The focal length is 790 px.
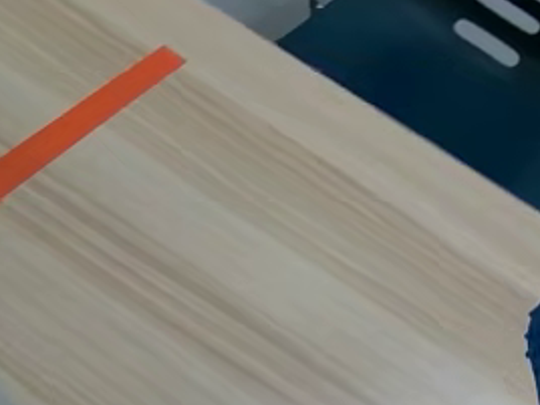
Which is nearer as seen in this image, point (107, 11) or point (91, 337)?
point (91, 337)

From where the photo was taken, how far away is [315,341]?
0.404 meters

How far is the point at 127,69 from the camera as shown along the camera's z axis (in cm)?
50.4

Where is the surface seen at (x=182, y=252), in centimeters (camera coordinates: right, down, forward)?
(-4.6, 2.7, 42.1)

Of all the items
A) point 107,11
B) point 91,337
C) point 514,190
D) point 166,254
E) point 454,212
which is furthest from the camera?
point 514,190

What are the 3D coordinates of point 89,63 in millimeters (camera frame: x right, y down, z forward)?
(-109, -83, 500)

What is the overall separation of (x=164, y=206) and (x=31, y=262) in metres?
0.079

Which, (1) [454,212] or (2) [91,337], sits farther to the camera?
(1) [454,212]

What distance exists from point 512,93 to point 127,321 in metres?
0.914

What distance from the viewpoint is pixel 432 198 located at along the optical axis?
1.636ft

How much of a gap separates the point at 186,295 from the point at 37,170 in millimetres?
108

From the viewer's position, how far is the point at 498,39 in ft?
3.995

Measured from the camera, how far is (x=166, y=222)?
1.416ft

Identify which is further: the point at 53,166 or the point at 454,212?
the point at 454,212

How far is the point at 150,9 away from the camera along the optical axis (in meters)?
0.551

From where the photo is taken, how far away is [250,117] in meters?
0.504

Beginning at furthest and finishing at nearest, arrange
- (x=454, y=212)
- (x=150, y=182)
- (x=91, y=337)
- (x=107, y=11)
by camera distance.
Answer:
(x=107, y=11)
(x=454, y=212)
(x=150, y=182)
(x=91, y=337)

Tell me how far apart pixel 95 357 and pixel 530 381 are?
0.233 meters

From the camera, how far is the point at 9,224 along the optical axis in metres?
0.406

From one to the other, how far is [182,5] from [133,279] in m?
0.235

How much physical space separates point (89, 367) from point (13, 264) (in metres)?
0.067

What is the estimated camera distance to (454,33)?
1.224 metres

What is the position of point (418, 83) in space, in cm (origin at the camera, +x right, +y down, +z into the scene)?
(20.8, -16.5, 111.9)
